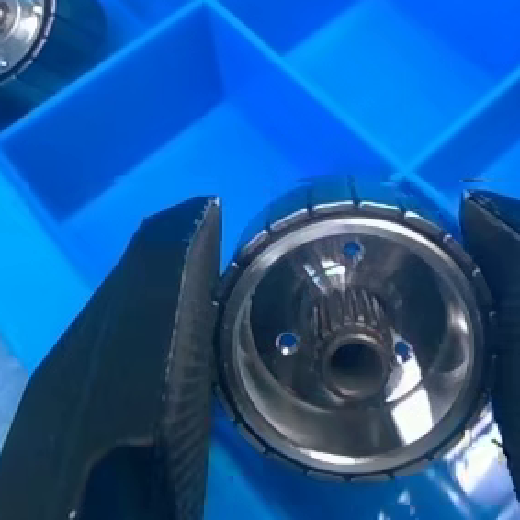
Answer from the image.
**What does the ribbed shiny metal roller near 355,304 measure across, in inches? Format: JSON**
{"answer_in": 1.2}

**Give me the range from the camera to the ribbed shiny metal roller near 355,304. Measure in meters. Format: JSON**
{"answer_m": 0.082}

